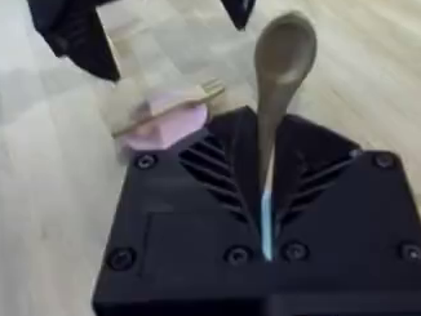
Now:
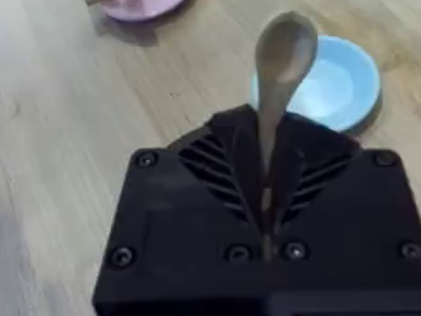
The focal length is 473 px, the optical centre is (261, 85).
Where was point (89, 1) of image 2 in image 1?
[115, 134]
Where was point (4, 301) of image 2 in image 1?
out of view
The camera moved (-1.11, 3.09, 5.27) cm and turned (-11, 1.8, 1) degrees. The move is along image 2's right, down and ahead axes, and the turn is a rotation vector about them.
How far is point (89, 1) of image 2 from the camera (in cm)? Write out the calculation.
Same point in image 1: (115, 134)
Lens distortion: small
Without the rotation = (115, 134) rotated by (11, -1.8, -1) degrees = (99, 46)
Shift in y = 46 − 1 = 45 px
Pixels from centre = 46 − 85 = -39 px
Depth = (focal length × move down − pixels from centre × move ahead) ÷ shift = (473 × 3.09 − (-39) × 5.27) ÷ 45 = (1461.57 − (-205.53)) ÷ 45 = 1667.1 ÷ 45 = 37.0 cm
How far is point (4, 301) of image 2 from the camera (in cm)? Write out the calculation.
Same point in image 1: out of view, so can't triangulate
Depth by eye ≈ 24.9 cm
